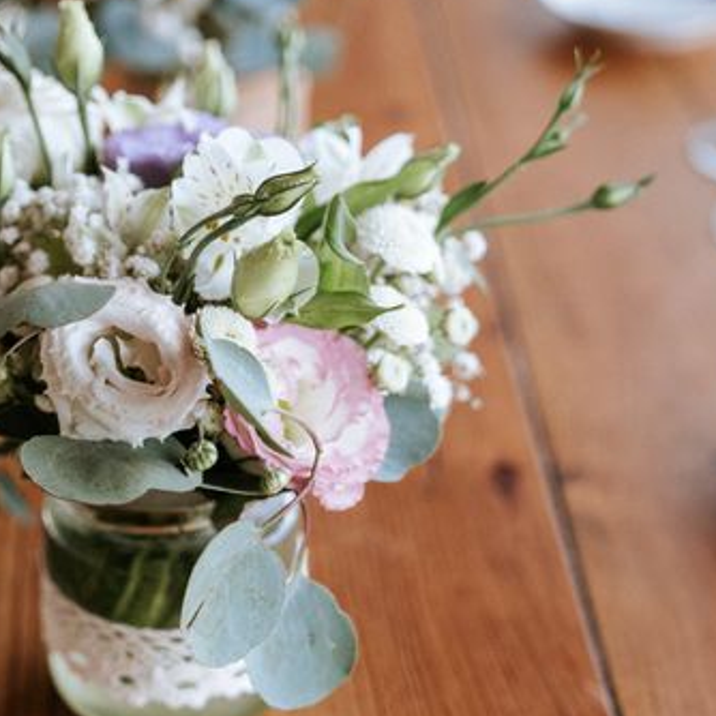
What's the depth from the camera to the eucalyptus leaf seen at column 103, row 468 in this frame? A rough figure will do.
73 centimetres
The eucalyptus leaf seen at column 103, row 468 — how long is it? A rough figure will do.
5 centimetres
